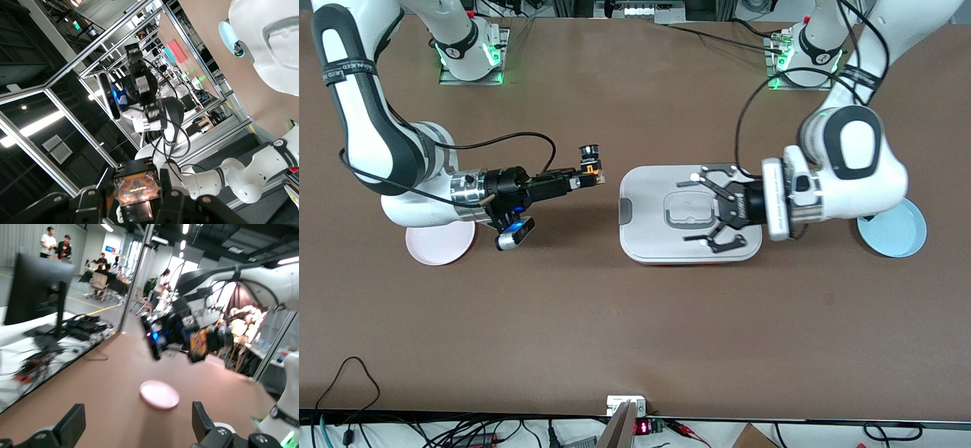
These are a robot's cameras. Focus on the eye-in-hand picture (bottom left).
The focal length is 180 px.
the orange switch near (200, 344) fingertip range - 350 mm.
